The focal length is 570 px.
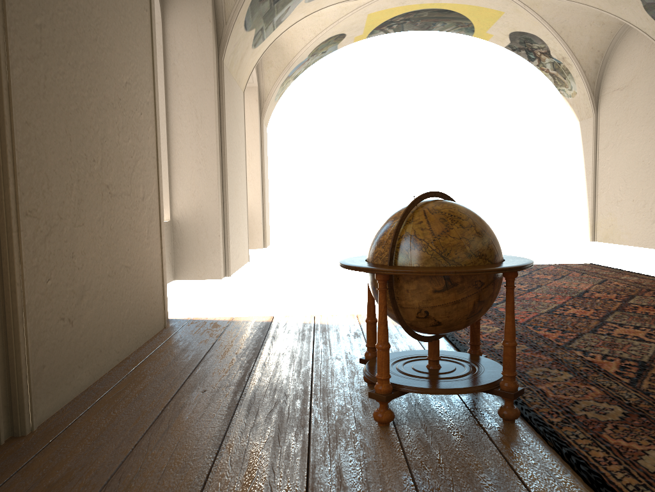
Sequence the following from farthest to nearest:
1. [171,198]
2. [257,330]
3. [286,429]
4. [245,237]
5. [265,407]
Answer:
[245,237] → [171,198] → [257,330] → [265,407] → [286,429]

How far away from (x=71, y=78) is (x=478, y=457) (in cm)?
379

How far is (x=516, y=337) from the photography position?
18.5ft

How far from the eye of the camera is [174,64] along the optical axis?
34.5ft

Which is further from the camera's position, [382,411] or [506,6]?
[506,6]

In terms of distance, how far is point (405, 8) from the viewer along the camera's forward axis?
17667mm

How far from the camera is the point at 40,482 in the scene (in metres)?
2.85

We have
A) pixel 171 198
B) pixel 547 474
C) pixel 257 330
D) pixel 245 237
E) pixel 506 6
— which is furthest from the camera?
pixel 506 6

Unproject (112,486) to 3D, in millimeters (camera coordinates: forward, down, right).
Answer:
(2794, 1127, -1057)

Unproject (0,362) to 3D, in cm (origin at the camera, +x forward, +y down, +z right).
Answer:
(335, 62, -193)

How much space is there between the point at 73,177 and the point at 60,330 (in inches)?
44.6

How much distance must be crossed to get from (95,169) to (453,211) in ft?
9.52

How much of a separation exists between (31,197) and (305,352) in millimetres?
2707

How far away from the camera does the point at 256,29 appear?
40.9 feet

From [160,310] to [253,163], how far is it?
41.4ft

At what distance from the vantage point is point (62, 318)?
397 cm

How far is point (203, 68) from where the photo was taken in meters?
10.5

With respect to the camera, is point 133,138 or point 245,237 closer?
point 133,138

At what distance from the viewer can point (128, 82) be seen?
545cm

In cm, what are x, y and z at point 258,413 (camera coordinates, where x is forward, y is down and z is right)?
(375, 103, -46)

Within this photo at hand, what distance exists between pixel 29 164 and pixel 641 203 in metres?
16.9

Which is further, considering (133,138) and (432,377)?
(133,138)

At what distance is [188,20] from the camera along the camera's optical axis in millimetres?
10435
